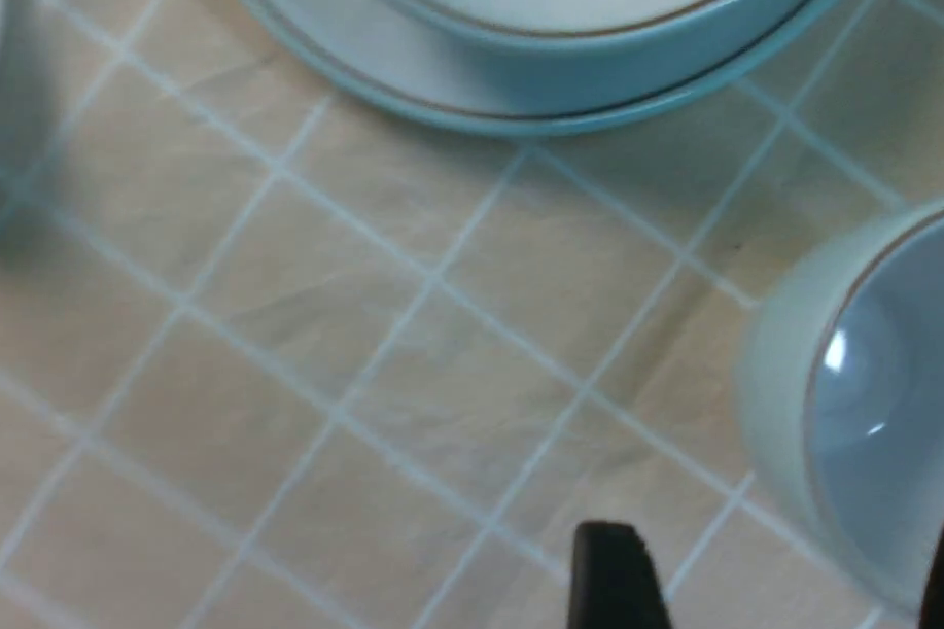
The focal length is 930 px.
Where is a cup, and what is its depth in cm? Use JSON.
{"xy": [914, 360], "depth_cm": 23.1}
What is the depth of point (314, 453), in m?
0.232
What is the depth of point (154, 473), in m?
0.232
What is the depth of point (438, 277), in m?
0.230
